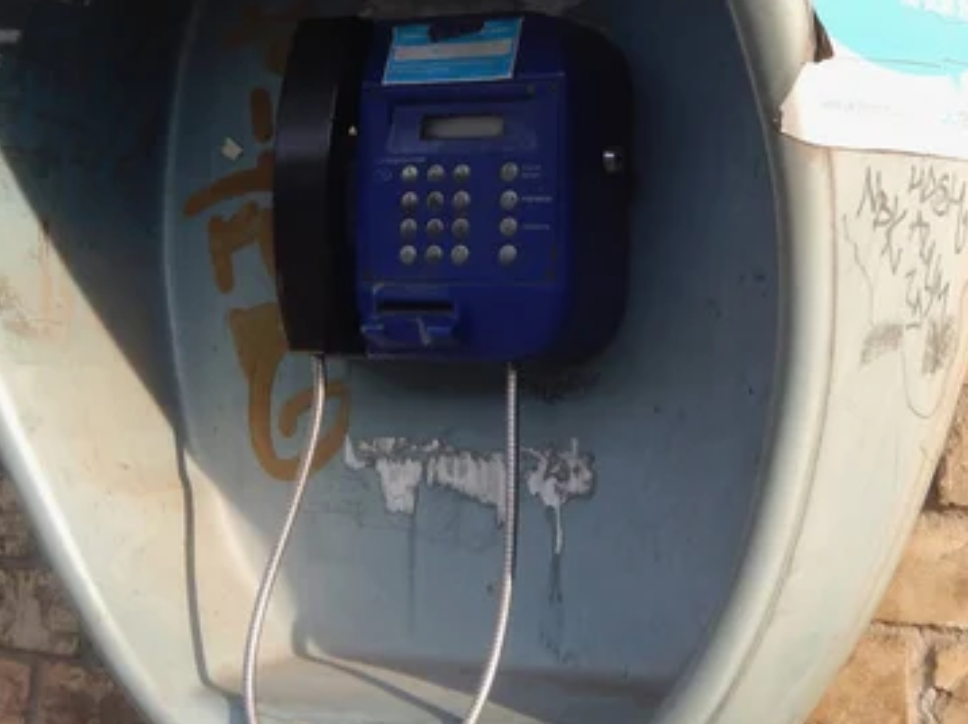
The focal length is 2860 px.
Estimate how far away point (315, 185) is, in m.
1.918
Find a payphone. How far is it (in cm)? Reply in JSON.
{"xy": [447, 230], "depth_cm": 187.6}
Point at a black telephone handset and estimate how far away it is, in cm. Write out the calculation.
Location: (317, 185)
Endpoints: (315, 352), (323, 20)
Size in the image = sqrt((323 - 315)^2 + (352 - 20)^2) = 332 px
Real size: about 22.4 cm
Depth = focal length * real size / size in the image = 2860 * 22.4 / 332 = 193.0 cm
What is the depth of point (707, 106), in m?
1.900
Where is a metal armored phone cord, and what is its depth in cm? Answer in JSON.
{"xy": [269, 587], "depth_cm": 192.2}
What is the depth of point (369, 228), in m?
1.909
